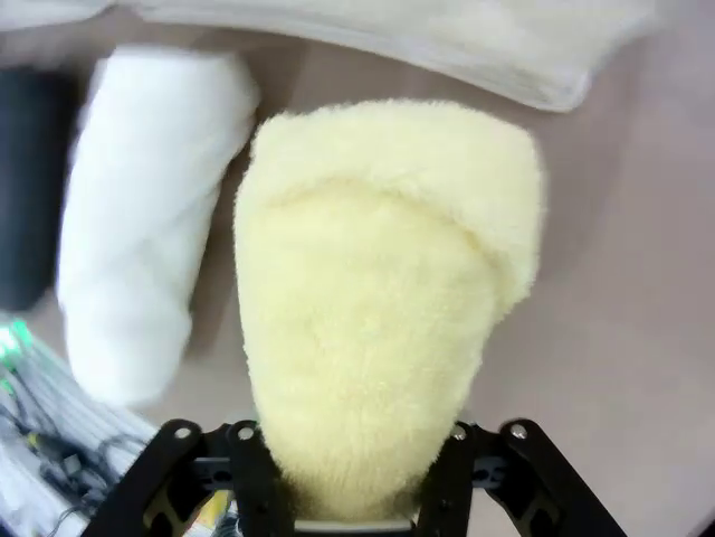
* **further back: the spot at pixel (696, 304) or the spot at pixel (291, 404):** spot at pixel (696, 304)
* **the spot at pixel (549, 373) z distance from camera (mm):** 226
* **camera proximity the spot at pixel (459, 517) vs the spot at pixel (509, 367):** spot at pixel (459, 517)
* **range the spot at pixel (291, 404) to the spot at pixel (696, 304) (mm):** 253
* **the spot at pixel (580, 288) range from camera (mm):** 208
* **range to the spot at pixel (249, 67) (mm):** 212
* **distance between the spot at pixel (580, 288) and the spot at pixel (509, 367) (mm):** 64
